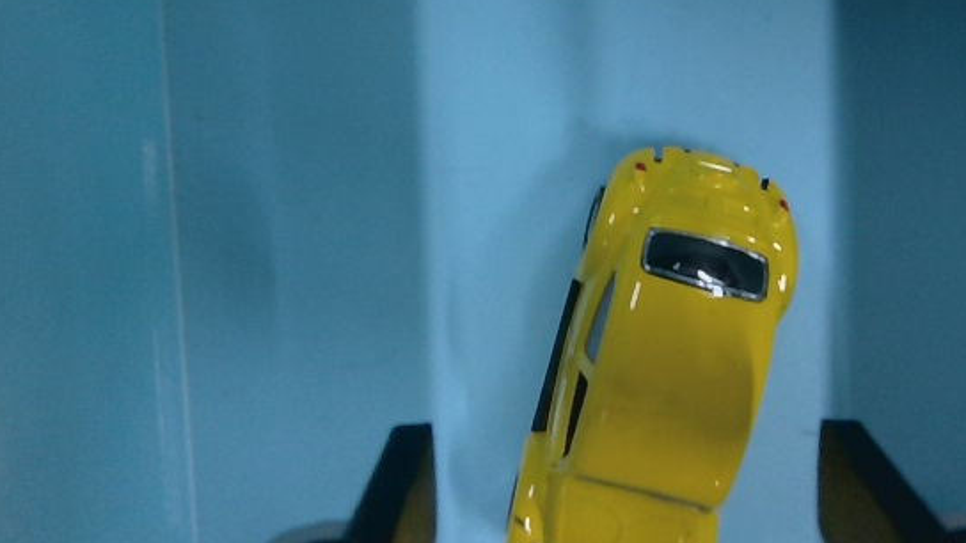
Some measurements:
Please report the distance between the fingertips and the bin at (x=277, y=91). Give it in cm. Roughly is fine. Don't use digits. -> Eleven centimetres.
